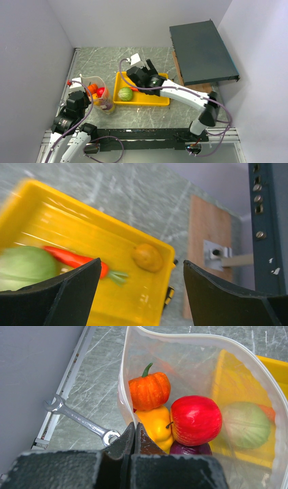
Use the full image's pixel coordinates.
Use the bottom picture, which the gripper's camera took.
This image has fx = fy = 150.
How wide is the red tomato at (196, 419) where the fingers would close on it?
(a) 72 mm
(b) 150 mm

a

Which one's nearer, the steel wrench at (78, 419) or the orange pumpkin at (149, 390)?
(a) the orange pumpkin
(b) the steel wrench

a

